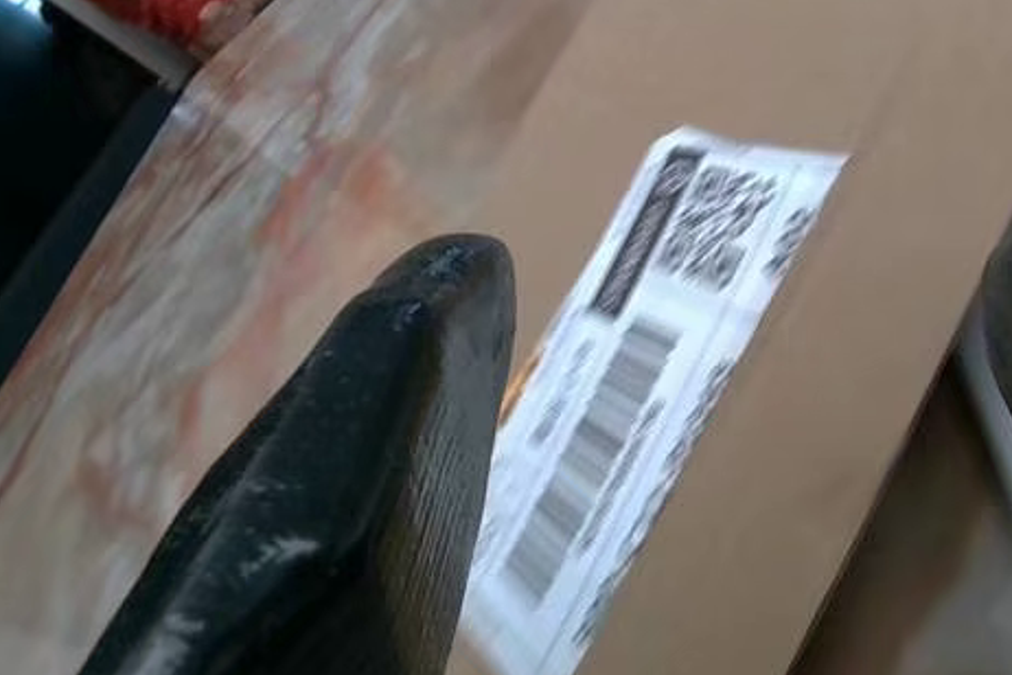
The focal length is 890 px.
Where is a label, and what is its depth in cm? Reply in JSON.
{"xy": [653, 338], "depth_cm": 16.4}
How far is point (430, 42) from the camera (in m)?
0.43
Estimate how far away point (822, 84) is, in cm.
16.5
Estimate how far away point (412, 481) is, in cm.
6.3
